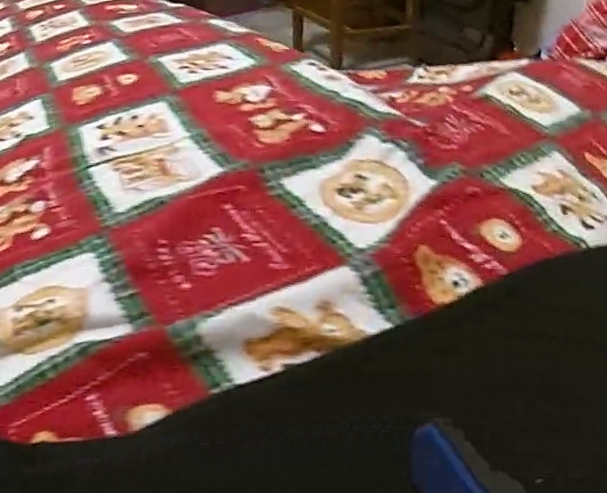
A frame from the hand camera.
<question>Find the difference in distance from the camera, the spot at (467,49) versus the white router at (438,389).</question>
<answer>This photo doesn't show any white router.</answer>
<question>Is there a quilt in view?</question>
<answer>Yes</answer>
